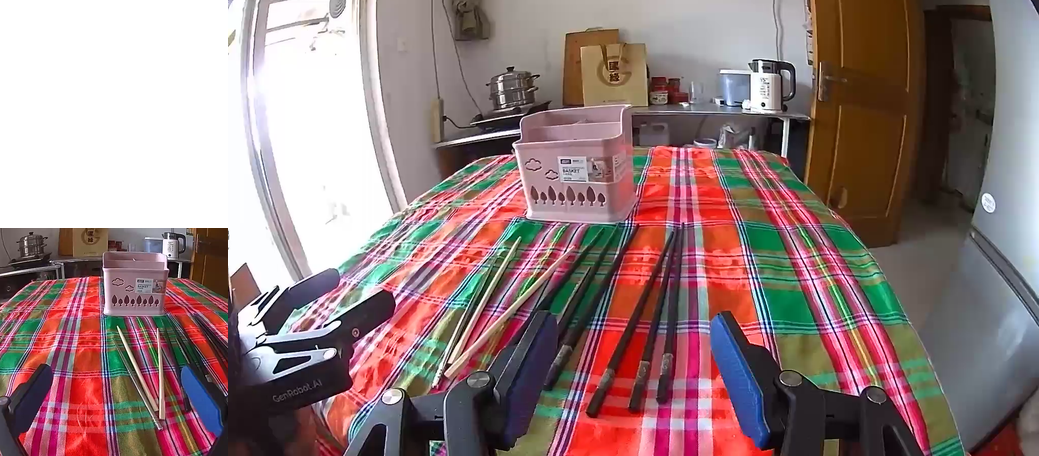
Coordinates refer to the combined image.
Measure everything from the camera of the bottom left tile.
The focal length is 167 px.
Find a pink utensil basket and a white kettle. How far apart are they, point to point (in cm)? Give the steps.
Pink utensil basket: pixel (134, 286), depth: about 35.7 cm
White kettle: pixel (173, 247), depth: about 124.9 cm
Gap across the image: about 68.0 cm
Depth gap = 124.9 - 35.7 = 89.2 cm
Distance = sqrt(gap across the image^2 + depth gap^2) = sqrt(68.0^2 + 89.2^2) = 112.2 cm
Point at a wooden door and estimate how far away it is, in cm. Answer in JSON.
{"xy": [214, 237], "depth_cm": 126.8}
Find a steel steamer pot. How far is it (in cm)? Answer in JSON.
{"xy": [32, 245], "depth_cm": 121.2}
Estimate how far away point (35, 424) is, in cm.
14.0
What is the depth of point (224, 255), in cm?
138.1
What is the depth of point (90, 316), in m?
0.368
